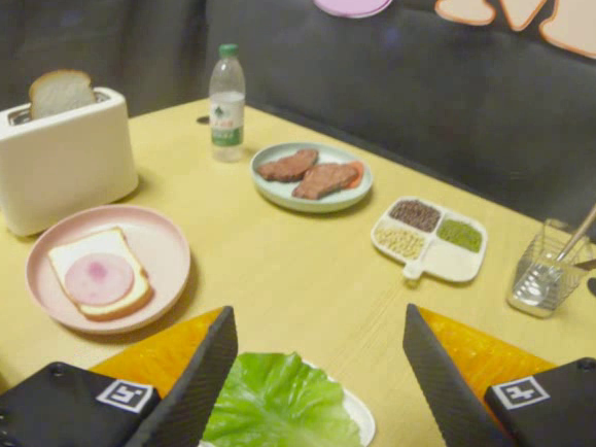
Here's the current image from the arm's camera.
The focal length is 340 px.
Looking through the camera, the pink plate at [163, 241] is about 41 cm away.
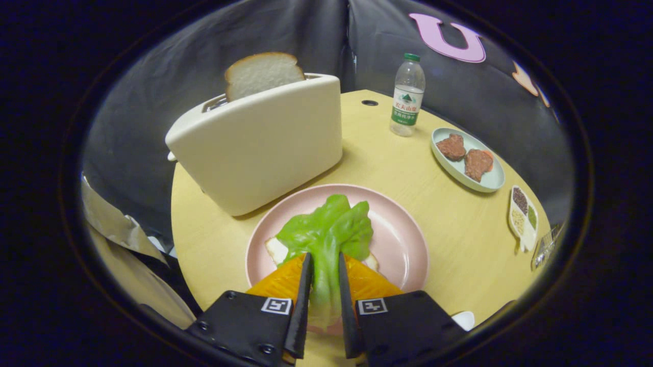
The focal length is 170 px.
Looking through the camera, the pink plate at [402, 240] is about 18 cm away.
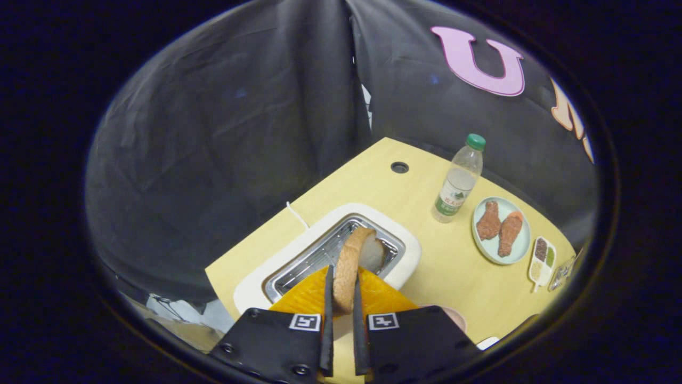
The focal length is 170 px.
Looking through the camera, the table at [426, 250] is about 32 cm away.
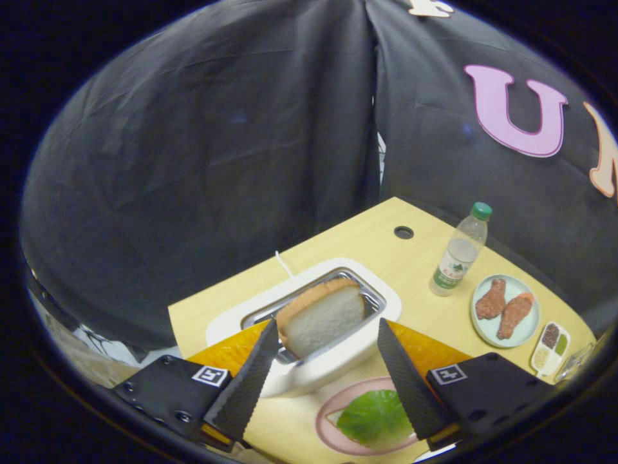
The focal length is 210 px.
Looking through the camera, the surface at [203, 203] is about 55 cm away.
